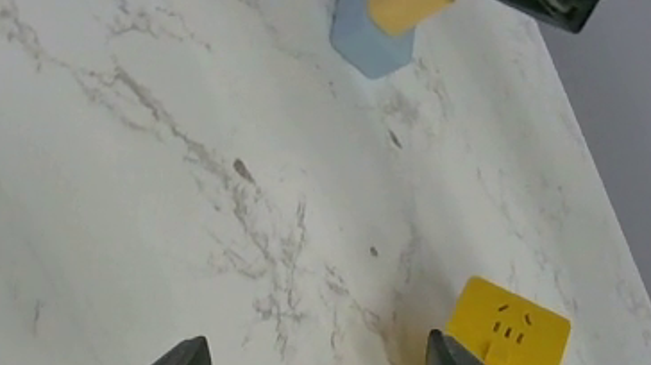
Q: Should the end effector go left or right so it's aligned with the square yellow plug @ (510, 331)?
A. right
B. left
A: A
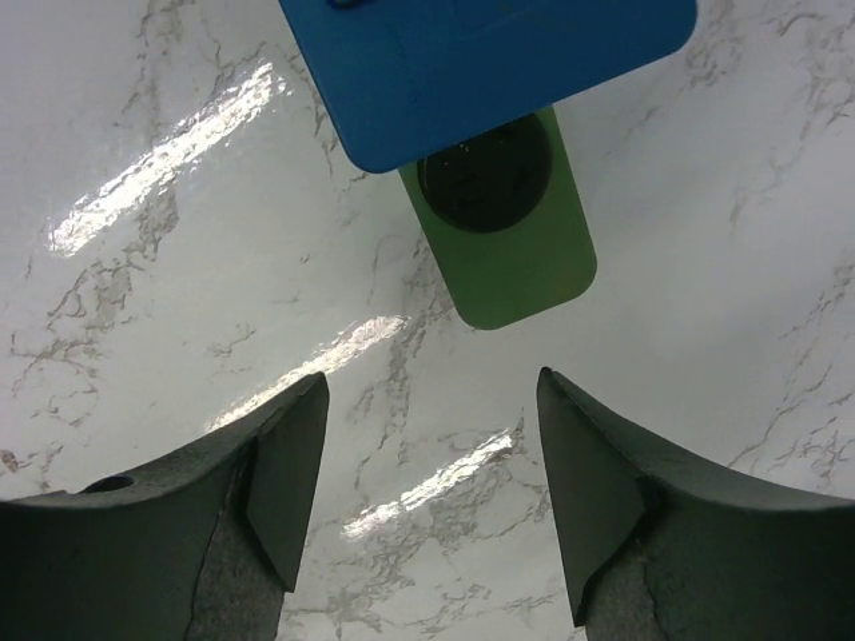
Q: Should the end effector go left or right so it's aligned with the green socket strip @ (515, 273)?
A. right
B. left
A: A
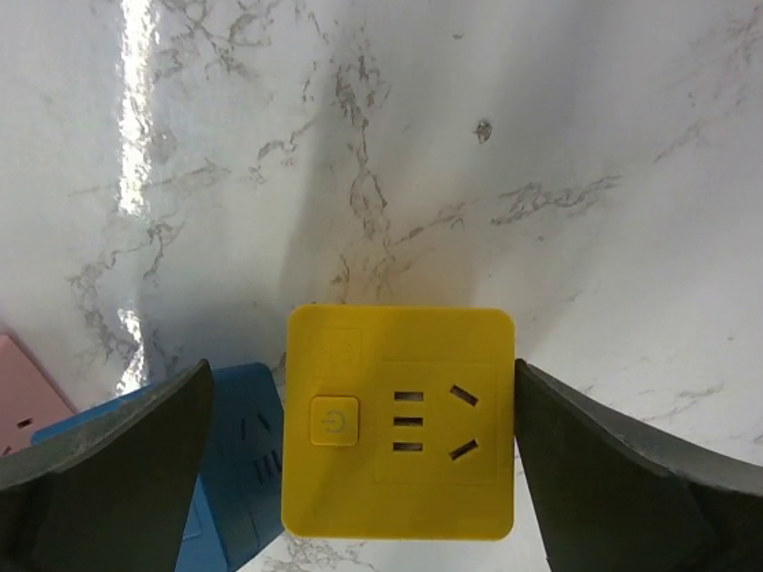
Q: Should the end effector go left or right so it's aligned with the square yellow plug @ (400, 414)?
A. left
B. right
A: B
